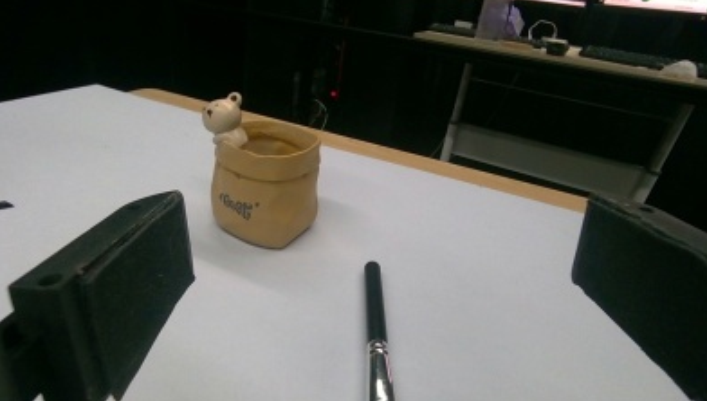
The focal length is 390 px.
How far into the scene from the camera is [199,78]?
1.509 meters

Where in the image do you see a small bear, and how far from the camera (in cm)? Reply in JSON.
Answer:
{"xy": [222, 116], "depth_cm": 26.5}

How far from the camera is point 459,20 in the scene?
1.675 metres

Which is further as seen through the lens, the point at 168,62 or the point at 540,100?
the point at 540,100

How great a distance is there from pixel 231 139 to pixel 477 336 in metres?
0.206

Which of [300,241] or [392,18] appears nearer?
[300,241]

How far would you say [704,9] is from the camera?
1.168 m

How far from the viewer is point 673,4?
120.6cm

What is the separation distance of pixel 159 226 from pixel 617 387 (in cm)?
25.5

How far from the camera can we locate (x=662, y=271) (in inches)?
2.81

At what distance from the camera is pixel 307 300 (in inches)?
10.00

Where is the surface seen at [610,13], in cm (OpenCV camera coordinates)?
(96.9, -70.5, 146.5)

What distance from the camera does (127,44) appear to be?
129.9 centimetres

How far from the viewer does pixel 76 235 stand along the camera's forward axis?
287mm

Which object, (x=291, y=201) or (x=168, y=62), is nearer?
(x=291, y=201)

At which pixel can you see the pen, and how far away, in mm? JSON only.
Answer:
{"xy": [377, 331], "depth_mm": 223}

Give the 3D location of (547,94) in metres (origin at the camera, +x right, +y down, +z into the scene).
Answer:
(0.748, -0.408, 1.507)

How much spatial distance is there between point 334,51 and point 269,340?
1954mm

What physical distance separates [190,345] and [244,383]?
4.0 centimetres
